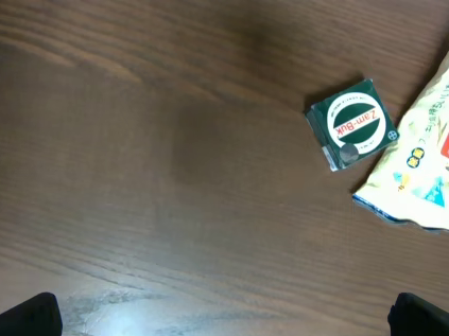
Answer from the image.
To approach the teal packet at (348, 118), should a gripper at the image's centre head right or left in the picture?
right
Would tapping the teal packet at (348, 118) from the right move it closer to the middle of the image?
yes
